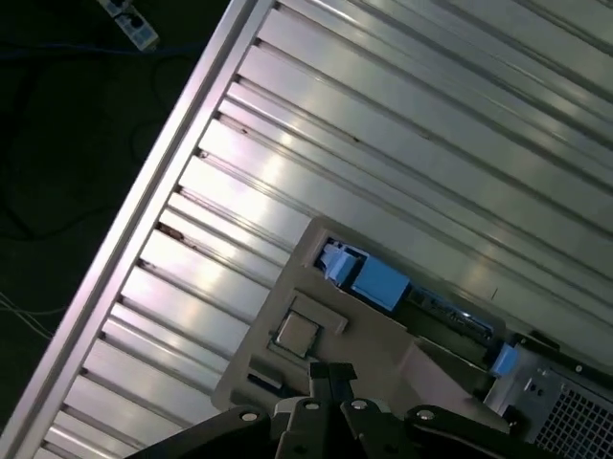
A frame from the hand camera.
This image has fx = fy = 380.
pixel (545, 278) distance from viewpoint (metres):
0.371
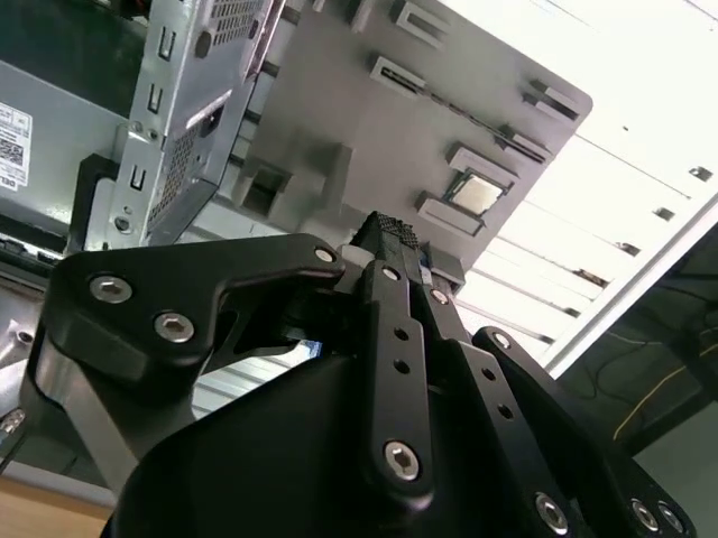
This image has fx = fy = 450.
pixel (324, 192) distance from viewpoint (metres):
0.288
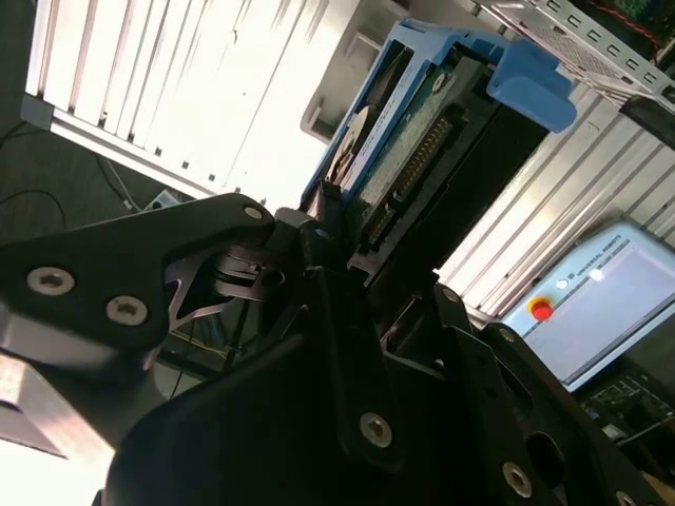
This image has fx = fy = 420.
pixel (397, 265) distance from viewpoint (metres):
0.121
